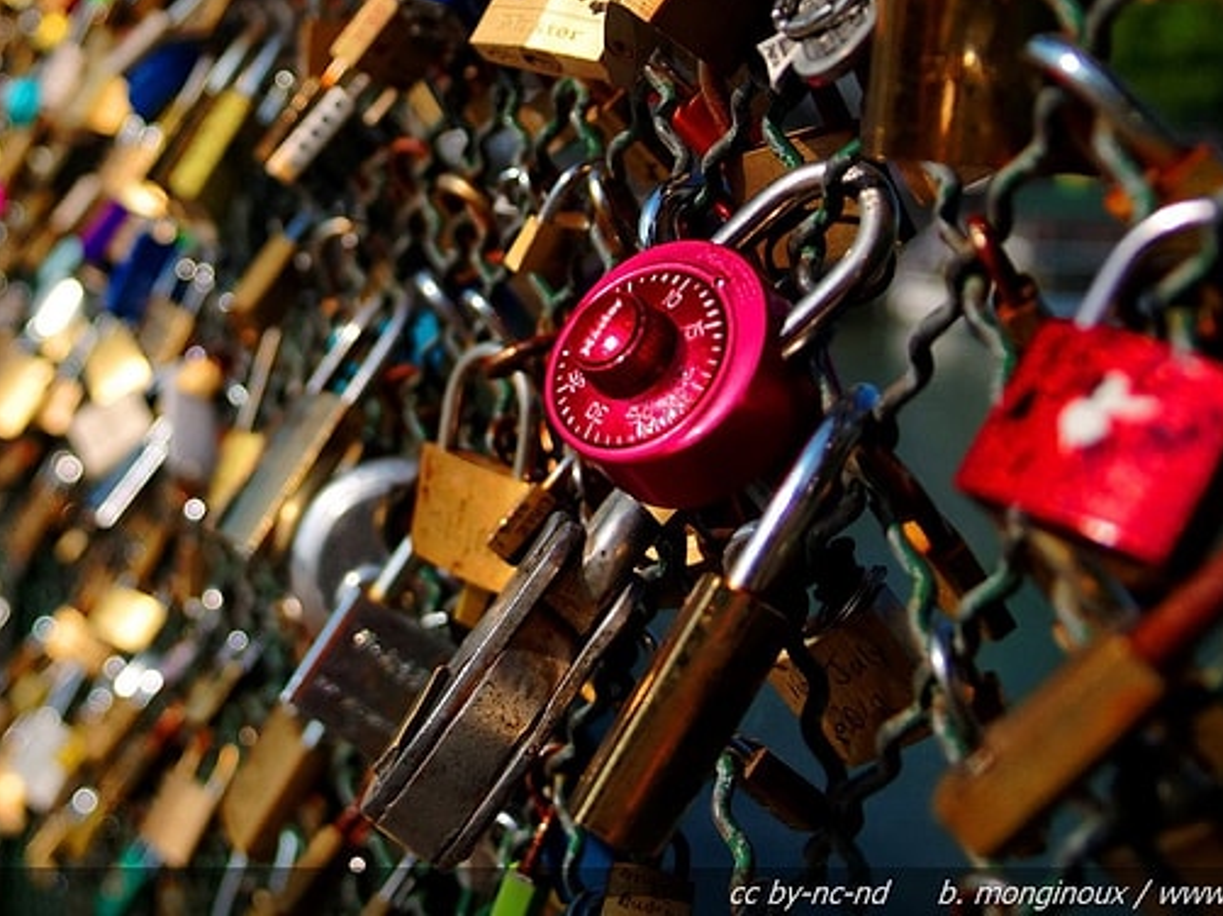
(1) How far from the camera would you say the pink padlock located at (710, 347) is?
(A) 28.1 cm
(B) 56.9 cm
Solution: (B) 56.9 cm
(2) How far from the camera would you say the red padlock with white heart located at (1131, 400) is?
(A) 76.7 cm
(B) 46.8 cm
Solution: (B) 46.8 cm
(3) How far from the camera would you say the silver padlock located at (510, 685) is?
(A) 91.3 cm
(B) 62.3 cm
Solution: (B) 62.3 cm
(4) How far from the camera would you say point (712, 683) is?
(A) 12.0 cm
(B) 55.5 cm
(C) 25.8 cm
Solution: (B) 55.5 cm
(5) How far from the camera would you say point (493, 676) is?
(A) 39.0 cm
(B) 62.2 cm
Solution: (B) 62.2 cm
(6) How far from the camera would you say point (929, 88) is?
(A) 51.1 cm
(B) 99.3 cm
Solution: (A) 51.1 cm
